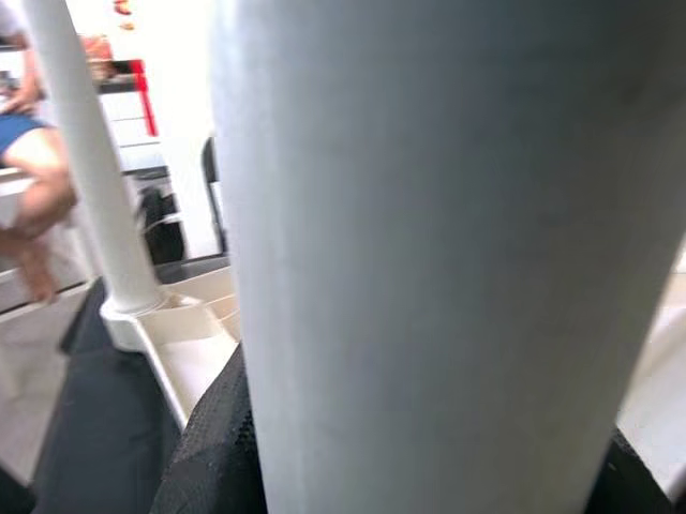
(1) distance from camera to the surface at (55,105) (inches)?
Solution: 12.6 inches
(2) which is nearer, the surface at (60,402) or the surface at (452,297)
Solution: the surface at (452,297)
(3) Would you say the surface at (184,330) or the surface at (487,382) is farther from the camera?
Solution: the surface at (184,330)
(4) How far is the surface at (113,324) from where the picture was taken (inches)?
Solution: 13.7 inches
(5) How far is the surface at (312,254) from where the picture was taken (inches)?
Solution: 1.8 inches
